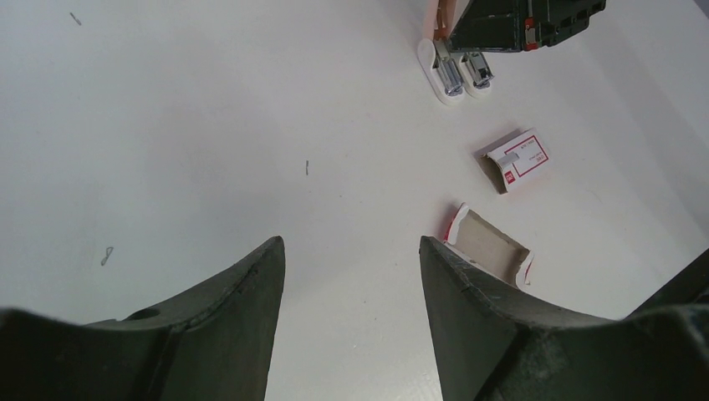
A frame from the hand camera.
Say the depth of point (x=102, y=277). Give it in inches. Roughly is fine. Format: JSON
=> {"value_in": 9}
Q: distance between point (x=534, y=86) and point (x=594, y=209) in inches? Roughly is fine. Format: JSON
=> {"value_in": 5}
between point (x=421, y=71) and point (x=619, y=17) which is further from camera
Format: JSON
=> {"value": "point (x=619, y=17)"}
